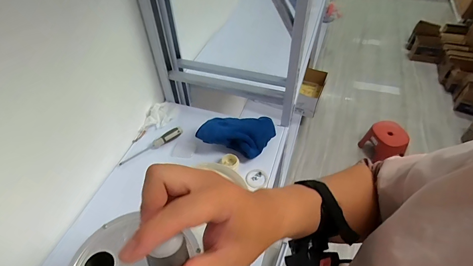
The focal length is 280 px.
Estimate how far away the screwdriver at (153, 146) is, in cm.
77.0
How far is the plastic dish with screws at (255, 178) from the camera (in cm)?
70.6
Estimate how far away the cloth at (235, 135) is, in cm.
75.5
